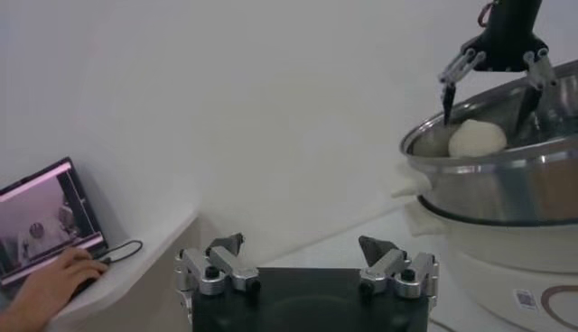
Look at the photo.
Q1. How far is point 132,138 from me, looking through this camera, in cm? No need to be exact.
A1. Looks like 74 cm.

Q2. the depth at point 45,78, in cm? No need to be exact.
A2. That's 73 cm.

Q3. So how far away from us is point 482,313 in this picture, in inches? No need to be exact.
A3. Close to 15 in.

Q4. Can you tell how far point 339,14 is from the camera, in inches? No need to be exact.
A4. Estimated at 25 in.

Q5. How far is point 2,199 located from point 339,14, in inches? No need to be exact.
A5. Close to 37 in.

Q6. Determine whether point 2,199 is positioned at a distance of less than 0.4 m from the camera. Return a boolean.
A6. false

